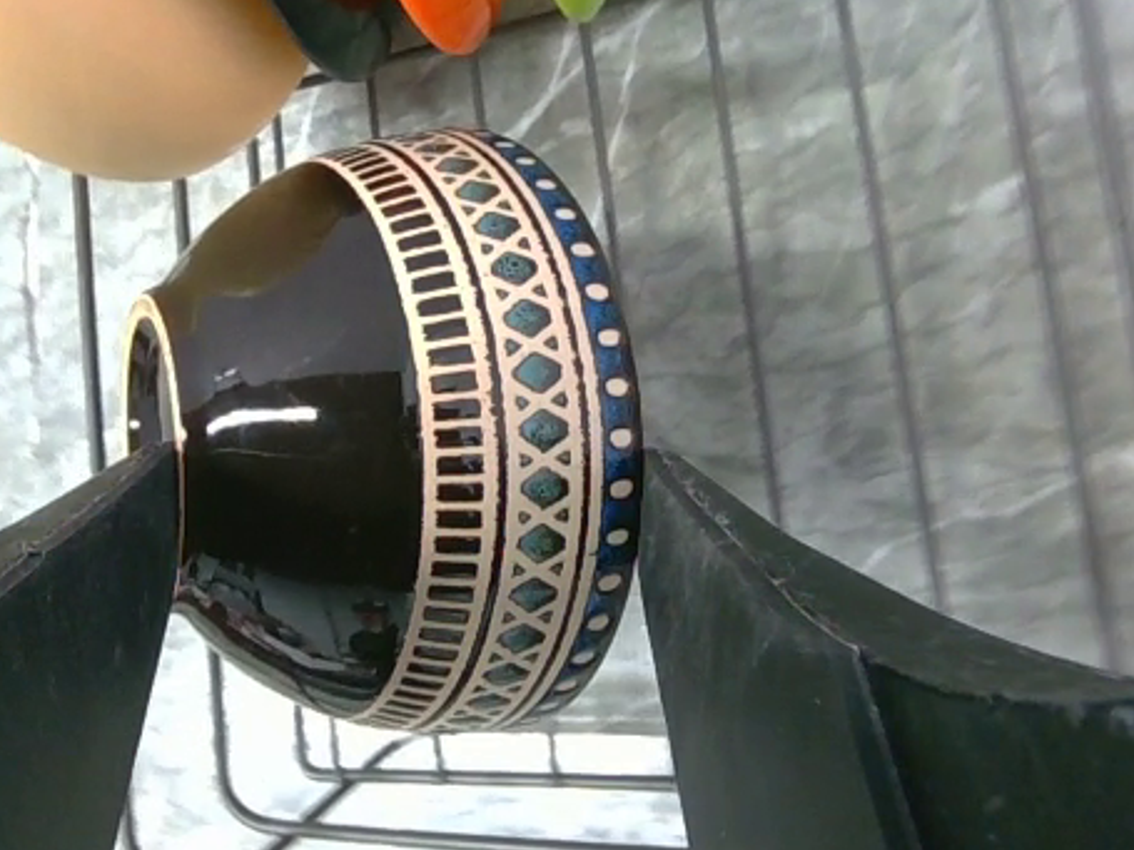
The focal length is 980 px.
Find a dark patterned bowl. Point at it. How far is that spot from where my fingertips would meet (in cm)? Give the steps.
Where the fingertips would meet: at (405, 472), depth ≈ 14.9 cm
Dark patterned bowl: at (397, 432), depth ≈ 13.4 cm
Ahead = object depth − fingertip depth = 13.4 − 14.9 = -1.5 cm
Right of the fingertips ≈ -0.1 cm
Down from the fingertips ≈ -0.7 cm
Distance = √(ahead² + right² + down²) = √((-1.5)² + (-0.1)² + (-0.7)²) = 1.7 cm
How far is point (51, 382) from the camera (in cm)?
34.0
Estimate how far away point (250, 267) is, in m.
0.153
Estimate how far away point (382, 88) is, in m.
0.295
